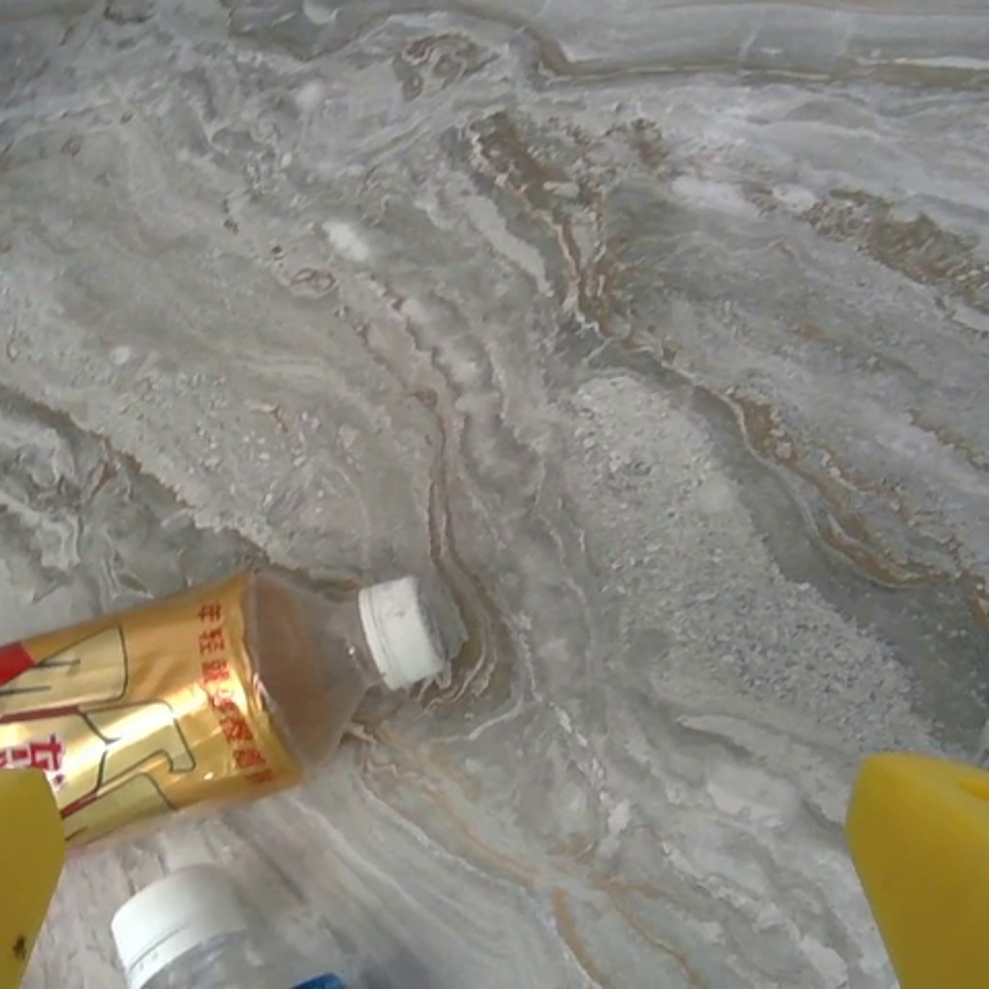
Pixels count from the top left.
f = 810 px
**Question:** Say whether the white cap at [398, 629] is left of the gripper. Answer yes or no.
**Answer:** yes

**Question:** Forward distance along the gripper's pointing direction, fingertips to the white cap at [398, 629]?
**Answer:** Around 0.117 meters forward.

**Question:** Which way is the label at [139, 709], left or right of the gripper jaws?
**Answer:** Left, as far as I can tell.

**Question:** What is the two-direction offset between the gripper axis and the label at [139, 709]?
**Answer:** It's 0.081 meters left and 0.069 meters down in the gripper's frame.

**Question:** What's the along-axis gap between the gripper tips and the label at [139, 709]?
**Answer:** It's 0.097 meters.

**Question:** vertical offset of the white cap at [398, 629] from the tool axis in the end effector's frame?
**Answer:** You'd move 0.057 meters down.

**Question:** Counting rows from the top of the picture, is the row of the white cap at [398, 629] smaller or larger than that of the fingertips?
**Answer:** The row number is smaller for the white cap at [398, 629].

